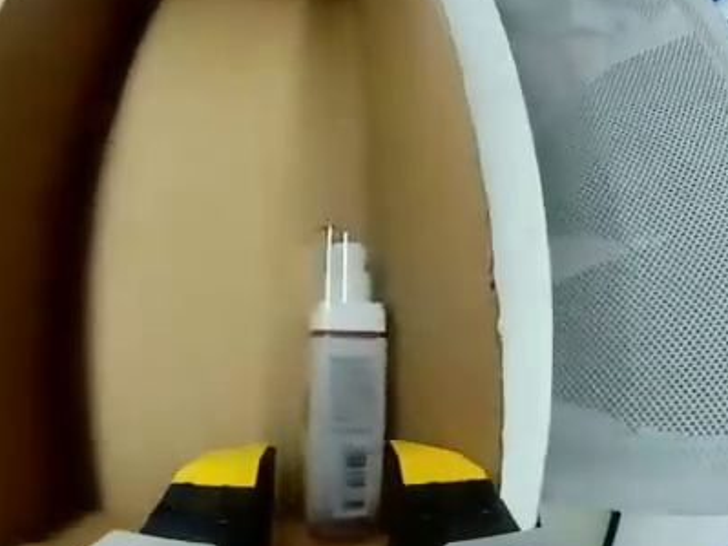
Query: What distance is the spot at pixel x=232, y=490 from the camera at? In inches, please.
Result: 2.9 in.
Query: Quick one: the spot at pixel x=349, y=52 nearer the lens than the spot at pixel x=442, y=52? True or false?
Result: False.
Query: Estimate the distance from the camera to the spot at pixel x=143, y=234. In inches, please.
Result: 5.6 in.
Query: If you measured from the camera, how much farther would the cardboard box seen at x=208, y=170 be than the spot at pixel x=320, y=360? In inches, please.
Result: 1.1 in.
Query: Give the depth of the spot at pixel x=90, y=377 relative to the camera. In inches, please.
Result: 4.9 in.
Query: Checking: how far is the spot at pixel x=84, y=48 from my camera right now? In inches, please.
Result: 4.8 in.
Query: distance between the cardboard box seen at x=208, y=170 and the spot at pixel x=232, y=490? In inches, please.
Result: 5.2 in.
